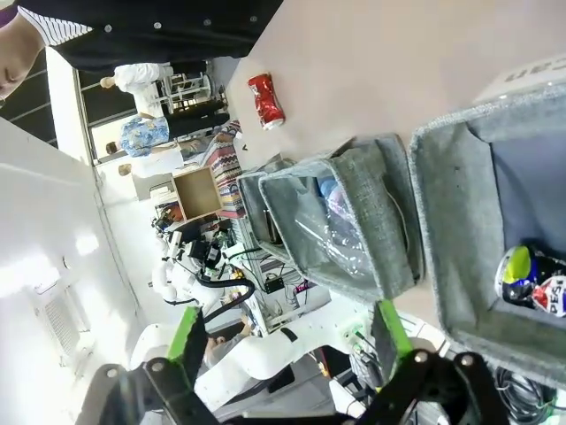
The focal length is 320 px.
Operator: Determine whether pixel (x=191, y=73) is positioned farther from the camera than pixel (x=54, y=108).
Robot: No.
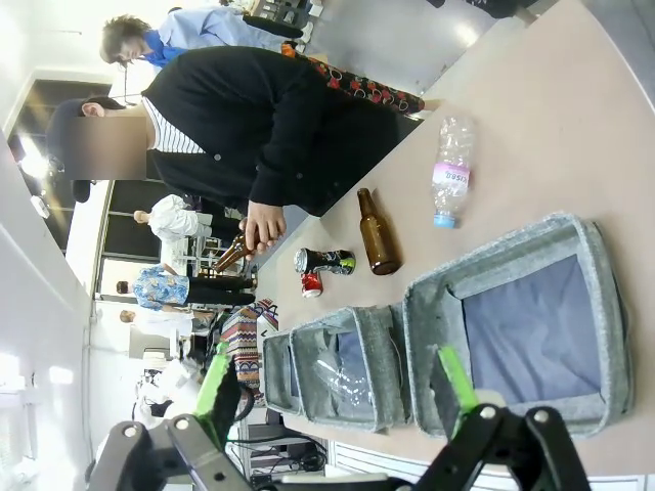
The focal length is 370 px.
Operator: Determine whether pixel (x=122, y=325) is positioned farther from the camera than pixel (x=118, y=110).
Robot: Yes.
